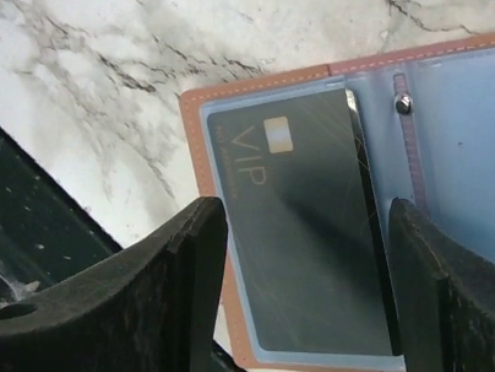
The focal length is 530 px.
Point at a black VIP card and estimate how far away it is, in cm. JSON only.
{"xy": [289, 156], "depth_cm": 17.6}
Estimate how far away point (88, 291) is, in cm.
8.2
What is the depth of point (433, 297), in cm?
8.5
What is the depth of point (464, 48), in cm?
14.7
